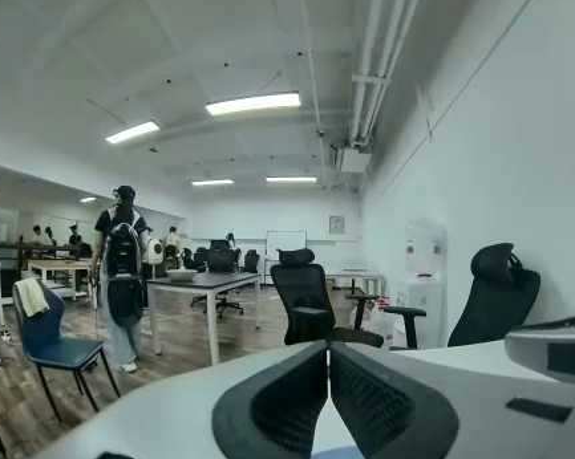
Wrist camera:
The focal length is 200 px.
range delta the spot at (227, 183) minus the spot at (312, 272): 3.86 m
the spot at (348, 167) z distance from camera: 3.79 m
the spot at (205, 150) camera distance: 4.58 m
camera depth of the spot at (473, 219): 0.89 m
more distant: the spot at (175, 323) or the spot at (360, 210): the spot at (360, 210)
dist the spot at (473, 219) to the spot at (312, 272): 1.24 m
